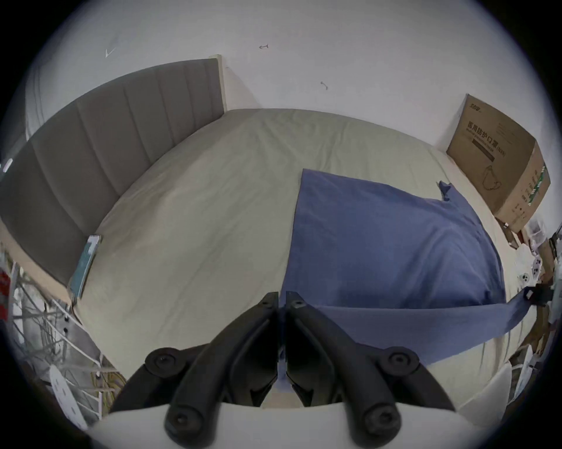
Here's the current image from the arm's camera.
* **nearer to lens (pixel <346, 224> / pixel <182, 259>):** Pixel <182, 259>
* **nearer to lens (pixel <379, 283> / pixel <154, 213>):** Pixel <379, 283>
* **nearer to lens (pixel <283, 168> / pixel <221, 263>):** Pixel <221, 263>
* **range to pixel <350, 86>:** 632 millimetres
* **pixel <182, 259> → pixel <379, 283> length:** 305 millimetres
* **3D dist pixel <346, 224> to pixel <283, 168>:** 203 millimetres
